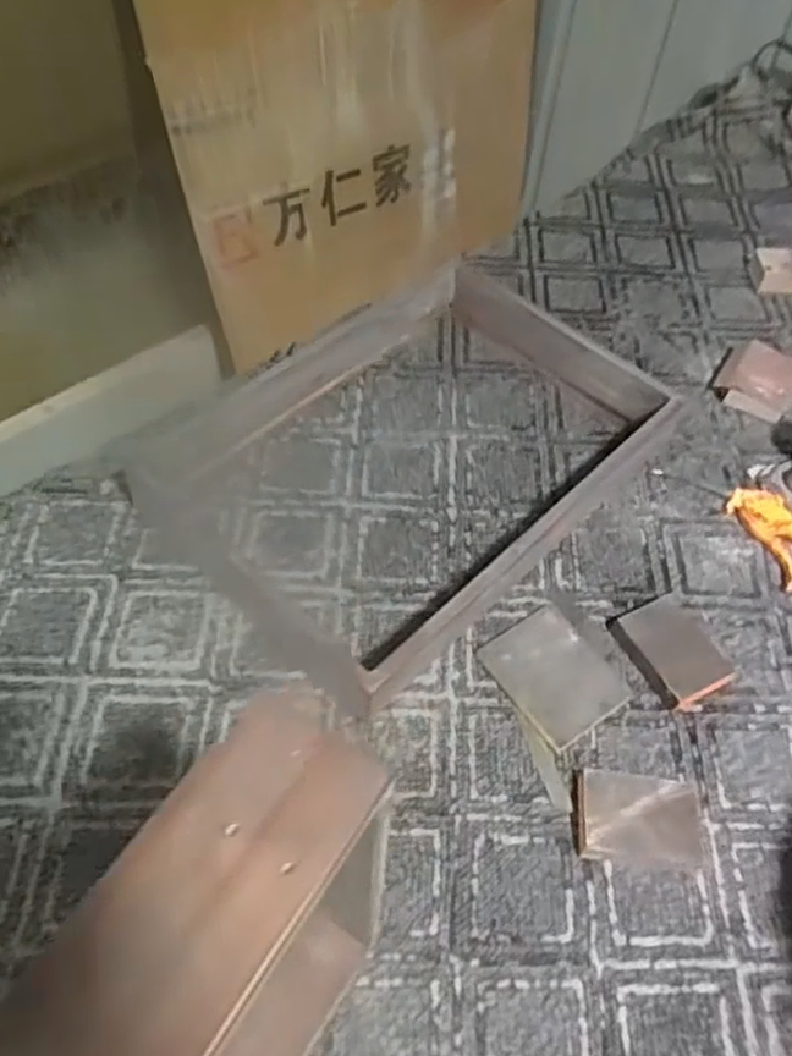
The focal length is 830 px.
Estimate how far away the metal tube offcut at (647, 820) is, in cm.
71.3
